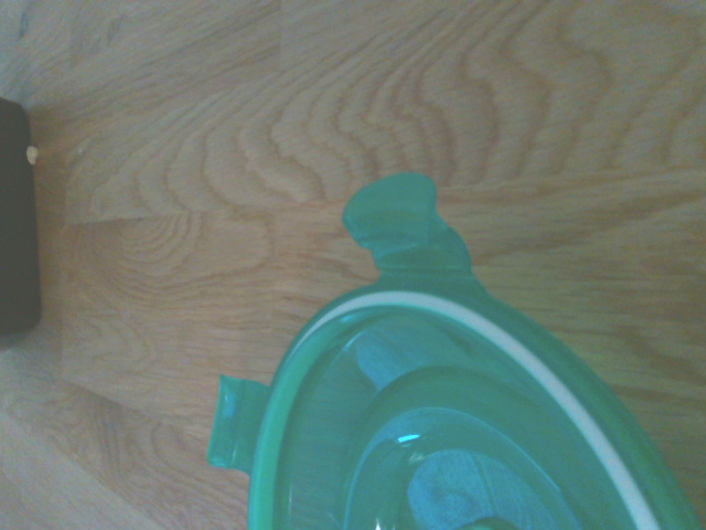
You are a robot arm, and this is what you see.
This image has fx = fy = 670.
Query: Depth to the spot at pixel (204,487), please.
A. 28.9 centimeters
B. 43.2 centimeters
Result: A
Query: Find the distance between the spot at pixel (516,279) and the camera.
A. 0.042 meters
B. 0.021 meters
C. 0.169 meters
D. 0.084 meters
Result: C
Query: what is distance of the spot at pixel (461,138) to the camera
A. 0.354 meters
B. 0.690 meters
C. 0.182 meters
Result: C
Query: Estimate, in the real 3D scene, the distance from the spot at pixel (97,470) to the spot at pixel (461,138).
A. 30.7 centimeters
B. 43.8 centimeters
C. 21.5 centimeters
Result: A
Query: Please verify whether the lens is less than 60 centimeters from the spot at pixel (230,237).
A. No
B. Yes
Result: B
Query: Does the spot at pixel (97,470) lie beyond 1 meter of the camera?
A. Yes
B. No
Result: B
